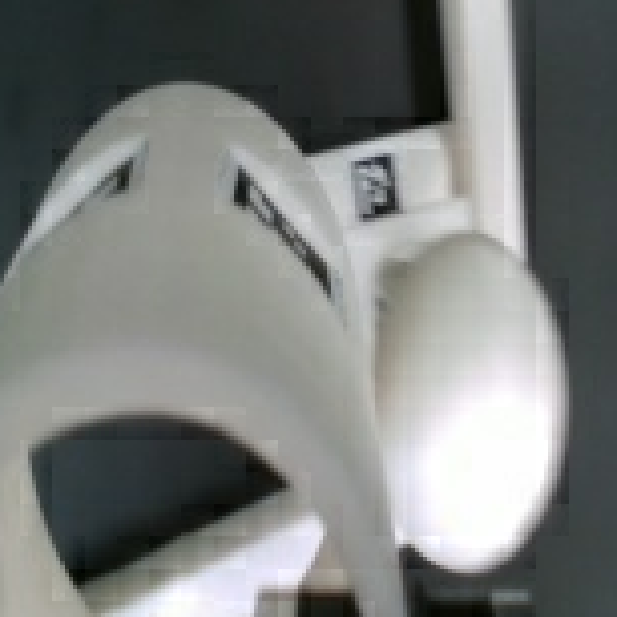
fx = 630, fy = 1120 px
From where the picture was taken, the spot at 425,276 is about 0.19 metres away.
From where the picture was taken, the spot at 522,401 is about 0.17 metres away.
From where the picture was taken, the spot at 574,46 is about 0.32 metres away.
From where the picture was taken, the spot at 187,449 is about 0.32 metres away.
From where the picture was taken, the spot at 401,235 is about 0.26 metres away.
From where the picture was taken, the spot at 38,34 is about 0.29 metres away.
